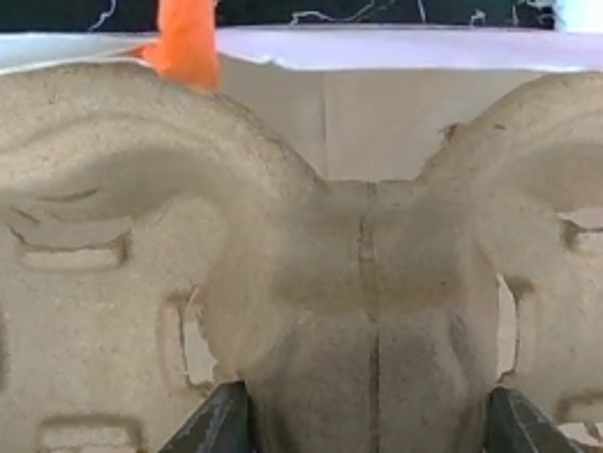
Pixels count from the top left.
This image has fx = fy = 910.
Question: Given the spot at pixel (x=574, y=227) and the brown pulp cup carrier located at (x=363, y=303), return the one farther from the camera.
Answer: spot at pixel (x=574, y=227)

Question: Given the spot at pixel (x=107, y=361) and the spot at pixel (x=72, y=75), return the one farther from the camera.
Answer: spot at pixel (x=107, y=361)

Question: Given the spot at pixel (x=292, y=317) and the spot at pixel (x=225, y=278), return the one farther from the camera.
Answer: spot at pixel (x=225, y=278)

